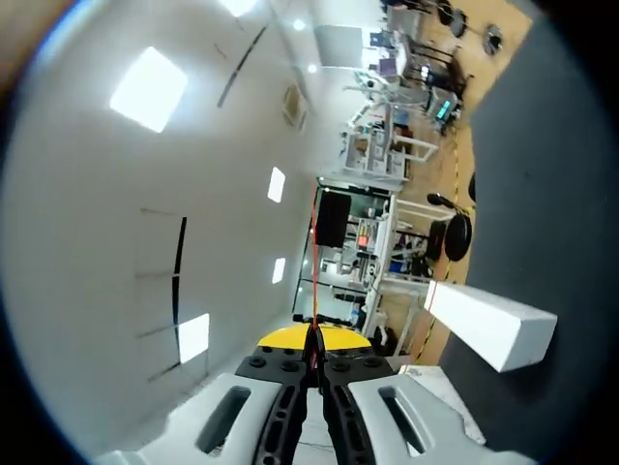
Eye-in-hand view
is the spot at 194,350 behind the spot at 399,130 depth-wise
(yes/no)
no
What's the distance to the spot at 273,191 from the camera position? Tell me briefly.
12.1 ft or so.
How far is the spot at 342,83 from me, looking through this camera? Answer in a sentence.
I'd say 14.4 ft.
please estimate depth for the spot at 347,97
Answer in a sentence.
That's 14.5 ft.
Which would the camera see as farther away: the spot at 368,221 or the spot at 352,285? Tell me briefly.
Looks like the spot at 352,285.
Kindly provide the distance between the spot at 273,191 and the spot at 352,285. Tell me briefly.
roughly 11.7 ft
